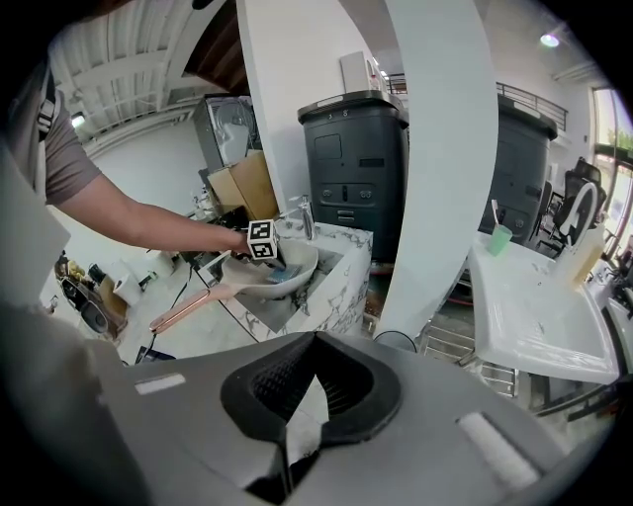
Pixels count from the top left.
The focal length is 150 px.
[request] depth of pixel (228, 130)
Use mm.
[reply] 1155 mm
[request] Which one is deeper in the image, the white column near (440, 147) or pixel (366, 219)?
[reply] pixel (366, 219)
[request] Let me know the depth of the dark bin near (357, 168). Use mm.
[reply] 671 mm
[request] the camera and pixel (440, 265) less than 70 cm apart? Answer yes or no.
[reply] yes
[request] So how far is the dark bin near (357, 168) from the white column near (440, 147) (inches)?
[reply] 18.8 in
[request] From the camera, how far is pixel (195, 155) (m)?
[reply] 2.076 m
